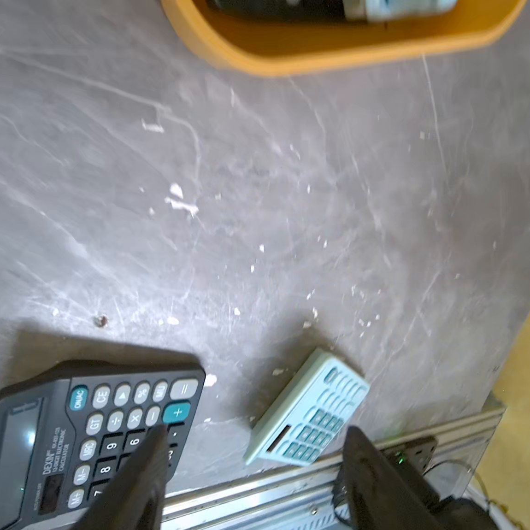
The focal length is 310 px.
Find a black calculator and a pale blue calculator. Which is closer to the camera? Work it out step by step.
Black calculator: at (66, 425), depth ≈ 21.0 cm
Pale blue calculator: at (324, 394), depth ≈ 31.7 cm
Comparison: 21.0 < 31.7
Answer: black calculator
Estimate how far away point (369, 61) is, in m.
0.167
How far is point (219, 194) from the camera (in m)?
0.229
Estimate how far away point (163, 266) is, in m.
0.230
